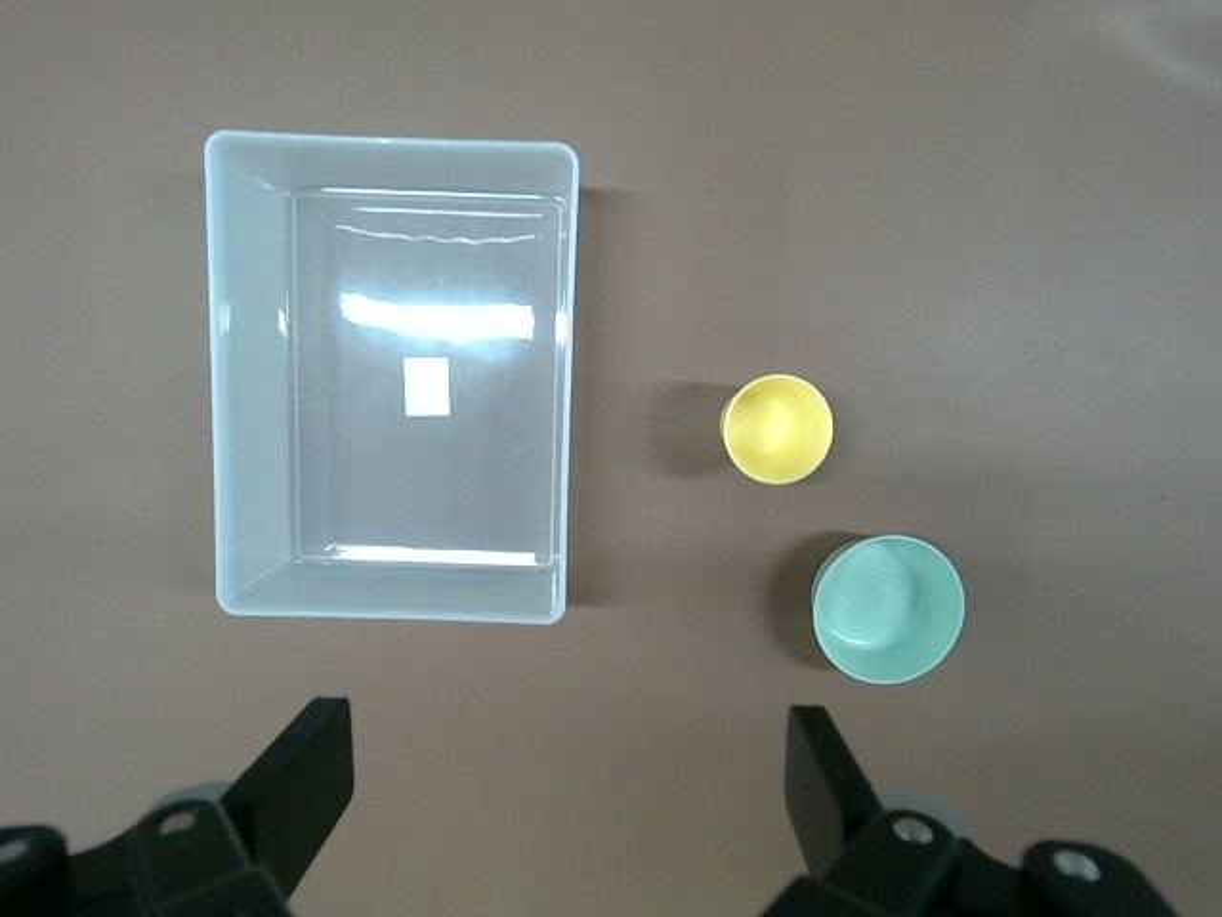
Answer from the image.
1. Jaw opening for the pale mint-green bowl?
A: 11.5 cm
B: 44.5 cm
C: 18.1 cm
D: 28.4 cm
A
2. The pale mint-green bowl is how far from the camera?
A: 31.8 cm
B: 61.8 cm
B
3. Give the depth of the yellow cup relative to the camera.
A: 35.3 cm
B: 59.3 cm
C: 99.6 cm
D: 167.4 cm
B
